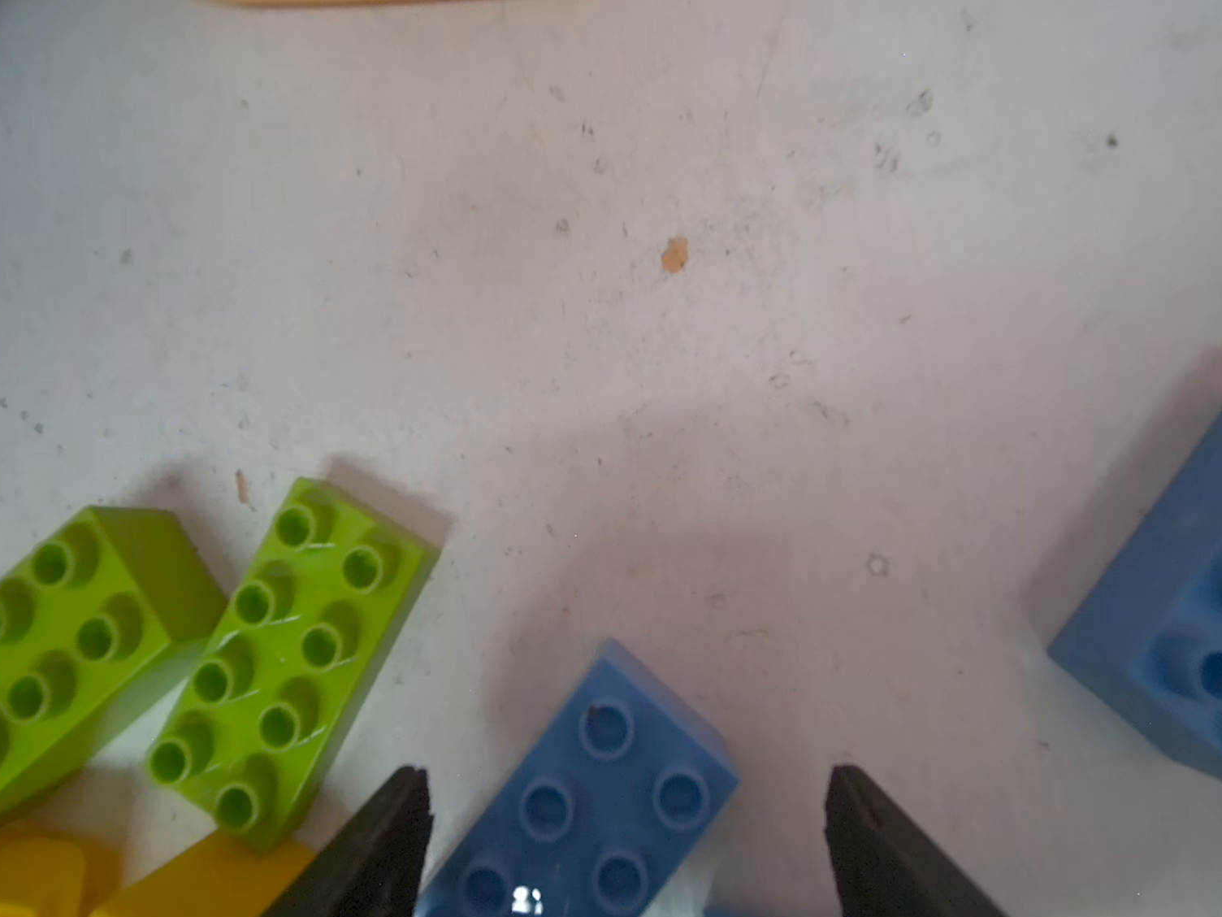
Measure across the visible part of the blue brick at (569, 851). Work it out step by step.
Physical size ~ 3.1 cm
Edge pixels: (495, 797), (645, 908)
Apparent size = sqrt((645 - 495)**2 + (908 - 797)**2) = 187 px
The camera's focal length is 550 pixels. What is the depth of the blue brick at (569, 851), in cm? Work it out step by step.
Distance from the camera = focal length * physical size / apparent size = 550 * 3.1 / 187 = 9.1 cm
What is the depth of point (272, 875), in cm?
10.5
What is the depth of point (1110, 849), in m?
0.11
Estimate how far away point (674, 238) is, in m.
0.12
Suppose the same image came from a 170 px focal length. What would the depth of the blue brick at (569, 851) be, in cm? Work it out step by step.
Distance from the camera = focal length * physical size / apparent size = 170 * 3.1 / 187 = 2.8 cm
